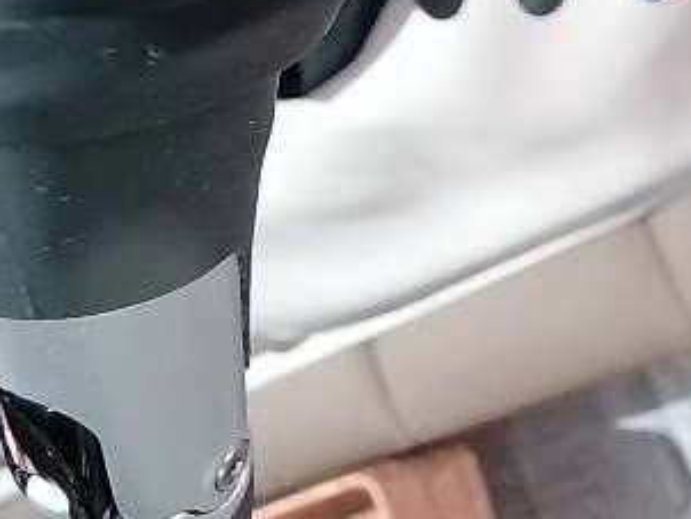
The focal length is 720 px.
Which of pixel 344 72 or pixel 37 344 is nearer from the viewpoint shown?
pixel 37 344

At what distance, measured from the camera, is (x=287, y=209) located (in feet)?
1.16

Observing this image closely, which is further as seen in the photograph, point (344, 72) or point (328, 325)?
point (328, 325)

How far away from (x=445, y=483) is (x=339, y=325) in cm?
18.6

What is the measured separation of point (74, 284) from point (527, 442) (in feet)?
2.16

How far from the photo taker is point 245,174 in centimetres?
7.1

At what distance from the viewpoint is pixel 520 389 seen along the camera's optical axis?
44.1 centimetres

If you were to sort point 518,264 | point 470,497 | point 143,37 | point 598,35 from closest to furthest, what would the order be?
point 143,37, point 598,35, point 518,264, point 470,497

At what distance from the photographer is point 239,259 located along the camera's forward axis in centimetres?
7.6

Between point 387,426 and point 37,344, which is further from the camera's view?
point 387,426

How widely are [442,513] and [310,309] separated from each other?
0.685ft

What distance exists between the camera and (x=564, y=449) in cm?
65.4

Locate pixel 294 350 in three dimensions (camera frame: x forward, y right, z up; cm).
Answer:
(48.2, -3.2, -5.8)

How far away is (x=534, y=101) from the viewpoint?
289mm

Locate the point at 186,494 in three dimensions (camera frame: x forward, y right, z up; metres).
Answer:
(0.089, -0.018, -0.027)

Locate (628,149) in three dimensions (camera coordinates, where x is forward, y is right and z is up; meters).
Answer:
(0.313, 0.129, 0.050)

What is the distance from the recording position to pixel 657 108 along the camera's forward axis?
29.3 cm

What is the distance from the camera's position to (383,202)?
348 millimetres

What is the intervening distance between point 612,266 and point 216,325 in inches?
14.13

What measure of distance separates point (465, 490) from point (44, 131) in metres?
0.57

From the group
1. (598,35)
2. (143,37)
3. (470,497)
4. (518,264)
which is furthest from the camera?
(470,497)

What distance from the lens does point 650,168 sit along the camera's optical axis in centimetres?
32.5
